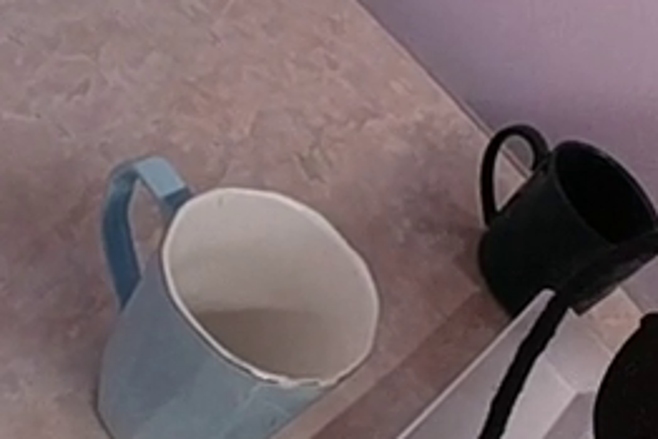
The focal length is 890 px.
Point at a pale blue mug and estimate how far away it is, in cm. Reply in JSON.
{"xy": [252, 309], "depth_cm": 35.8}
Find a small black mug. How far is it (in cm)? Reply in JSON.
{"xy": [563, 229], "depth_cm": 47.6}
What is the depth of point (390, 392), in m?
0.447
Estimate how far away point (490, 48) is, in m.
0.701
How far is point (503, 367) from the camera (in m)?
0.470
